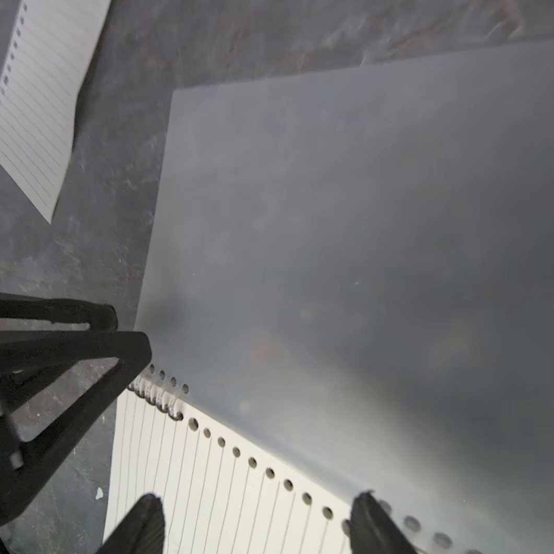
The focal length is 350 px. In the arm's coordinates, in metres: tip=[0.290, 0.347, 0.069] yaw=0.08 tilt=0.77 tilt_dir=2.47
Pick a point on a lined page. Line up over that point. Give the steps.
Lined page: at (25, 137)
Going straight down, the gripper lands at: (340, 449)
Error right in the image ≈ -0.274 m
Error up in the image ≈ 0.194 m
Image right, in the arm's axes = (cos(yaw), sin(yaw)) = (cos(0.08), sin(0.08)) = (0.997, 0.080)
Image up, in the arm's axes = (-sin(yaw), cos(yaw)) = (-0.080, 0.997)
Move = error right * image right + error up * image up = -0.274 * (0.997, 0.080) + 0.194 * (-0.080, 0.997) = (-0.289, 0.171) m
New position = tip + move = (0.290, 0.347) + (-0.289, 0.171) = (0.001, 0.518) m
Length of the move = sqrt((-0.289)^2 + 0.171^2) = 0.336 m
Lined up before the move (within 0.02 m)? 0.336 >= 0.02, so no
